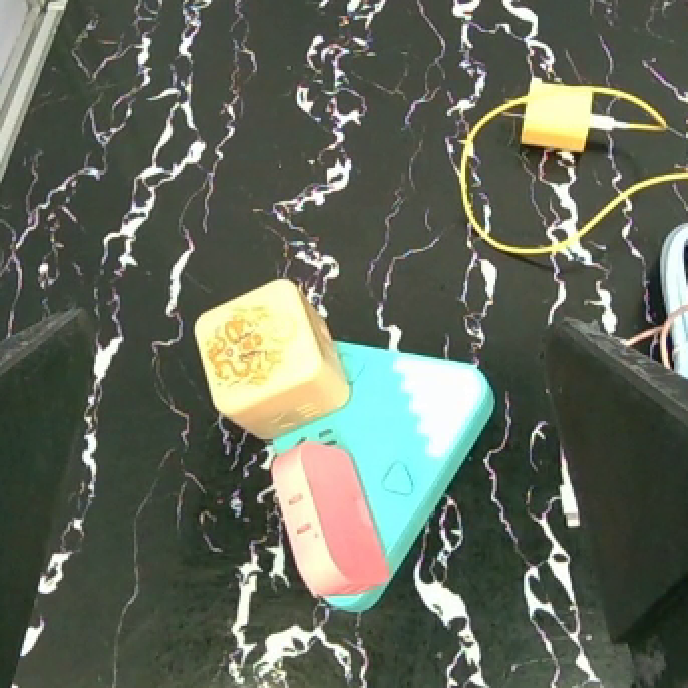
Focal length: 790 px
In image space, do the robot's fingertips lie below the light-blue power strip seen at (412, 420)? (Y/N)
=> N
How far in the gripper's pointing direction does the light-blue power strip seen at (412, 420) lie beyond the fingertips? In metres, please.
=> 0.103 m
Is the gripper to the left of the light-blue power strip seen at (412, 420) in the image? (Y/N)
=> Y
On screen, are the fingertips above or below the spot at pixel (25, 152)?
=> below
